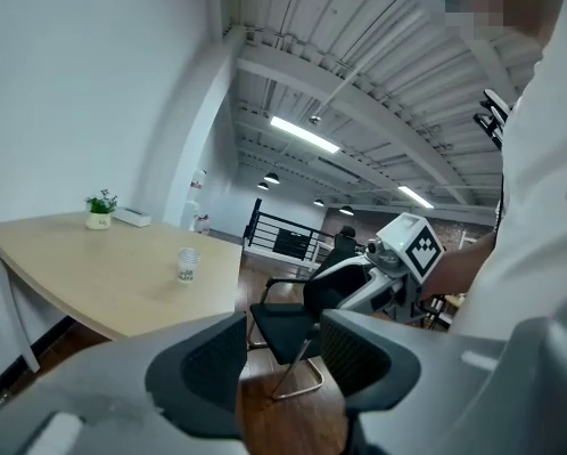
Farther one, the point at 236,130 or the point at 221,79?
point at 236,130
Tell me which of the point at 355,364 and the point at 296,355 is more distant from the lens.
point at 296,355
How far is the point at 355,364 located from the point at 221,79 (inches)? A rough figure will do. Number only.
86
How far from the camera would you say the point at 133,298 is (inches)? A rough figure will do. Number only.
14
the depth at the point at 289,179 (inches)? A rough figure will do. Number only.
195
I need the actual distance from the point at 192,75 to the point at 296,355, not the on-screen one. (in inches) A rough figure will do. Number only.
92
